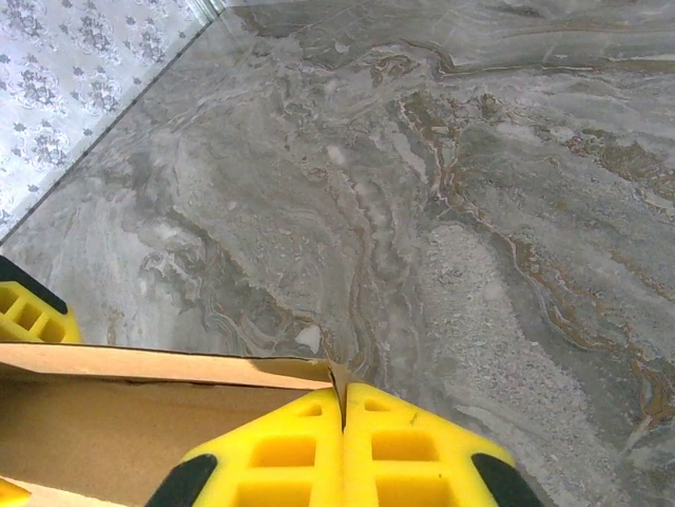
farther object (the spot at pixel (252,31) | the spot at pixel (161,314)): the spot at pixel (252,31)
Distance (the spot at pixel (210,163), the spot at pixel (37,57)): 34 centimetres
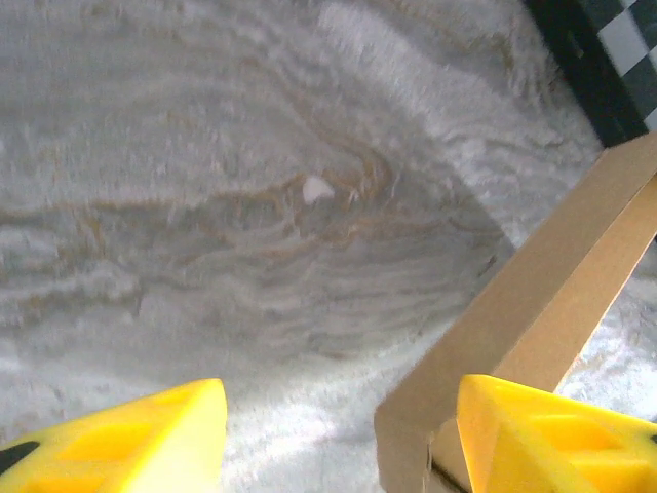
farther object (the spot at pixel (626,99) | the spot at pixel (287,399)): the spot at pixel (626,99)
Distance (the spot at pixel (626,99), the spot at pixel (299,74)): 26 centimetres
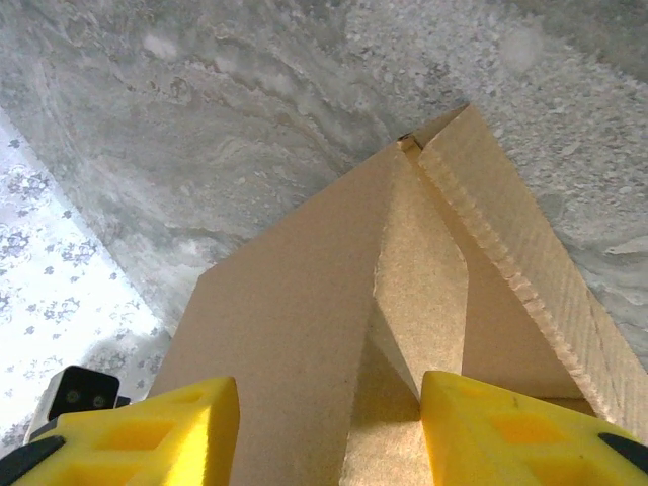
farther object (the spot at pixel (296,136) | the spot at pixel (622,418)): the spot at pixel (296,136)
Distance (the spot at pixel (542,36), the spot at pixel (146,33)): 22 centimetres
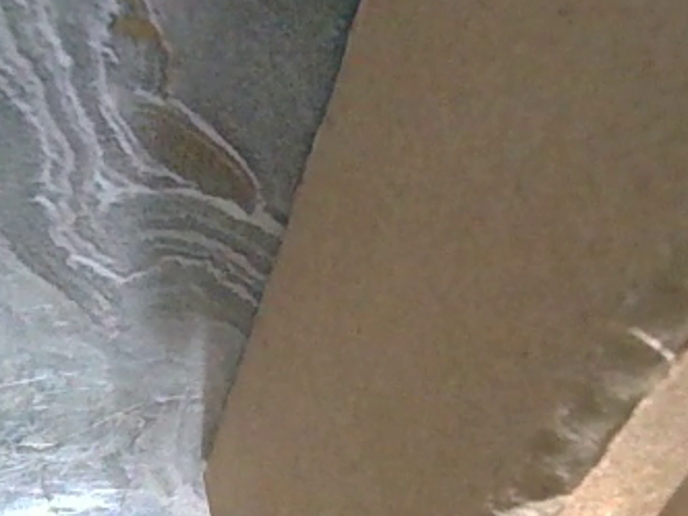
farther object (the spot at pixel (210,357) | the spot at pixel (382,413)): the spot at pixel (210,357)
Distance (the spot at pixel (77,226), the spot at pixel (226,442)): 3 centimetres
